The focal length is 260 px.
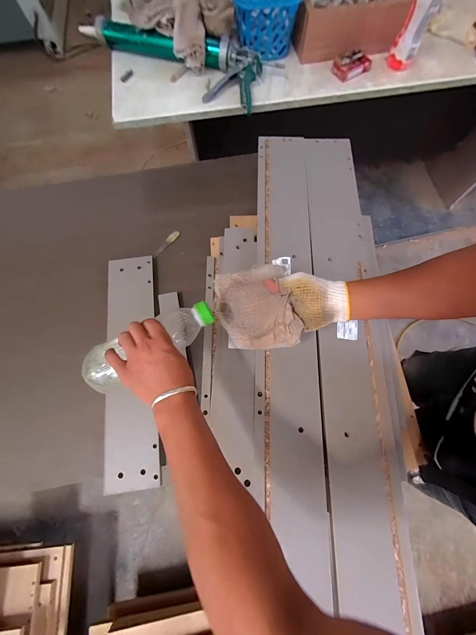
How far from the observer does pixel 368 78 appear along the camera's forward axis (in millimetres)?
677

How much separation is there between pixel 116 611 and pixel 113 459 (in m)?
0.74

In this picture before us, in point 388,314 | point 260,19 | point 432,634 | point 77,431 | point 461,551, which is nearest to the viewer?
point 388,314

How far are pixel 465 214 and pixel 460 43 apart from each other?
0.97 meters

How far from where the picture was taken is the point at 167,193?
0.78 meters

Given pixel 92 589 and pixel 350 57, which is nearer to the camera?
pixel 350 57

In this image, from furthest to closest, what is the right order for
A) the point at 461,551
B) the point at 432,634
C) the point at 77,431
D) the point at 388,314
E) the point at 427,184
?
the point at 427,184 → the point at 461,551 → the point at 432,634 → the point at 77,431 → the point at 388,314

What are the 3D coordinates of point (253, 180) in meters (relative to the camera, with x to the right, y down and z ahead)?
(0.045, -0.411, 0.771)

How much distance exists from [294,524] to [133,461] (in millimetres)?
351

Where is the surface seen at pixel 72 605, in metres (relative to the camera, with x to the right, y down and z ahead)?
(-0.557, 0.965, 0.865)

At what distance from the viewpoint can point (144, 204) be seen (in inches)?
30.20

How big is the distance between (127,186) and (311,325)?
2.334 ft

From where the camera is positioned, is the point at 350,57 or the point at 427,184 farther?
the point at 427,184

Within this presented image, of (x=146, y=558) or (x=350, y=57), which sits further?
(x=146, y=558)

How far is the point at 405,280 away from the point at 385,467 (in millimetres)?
317

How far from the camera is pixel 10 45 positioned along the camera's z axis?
1.68 meters

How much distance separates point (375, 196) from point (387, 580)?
1.58m

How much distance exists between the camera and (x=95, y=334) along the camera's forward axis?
668mm

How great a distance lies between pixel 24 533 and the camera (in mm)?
1048

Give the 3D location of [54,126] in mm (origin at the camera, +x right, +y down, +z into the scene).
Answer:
(-1246, -1297, 1751)

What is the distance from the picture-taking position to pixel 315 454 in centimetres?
45.4

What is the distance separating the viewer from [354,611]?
469mm

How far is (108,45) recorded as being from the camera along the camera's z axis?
698 millimetres
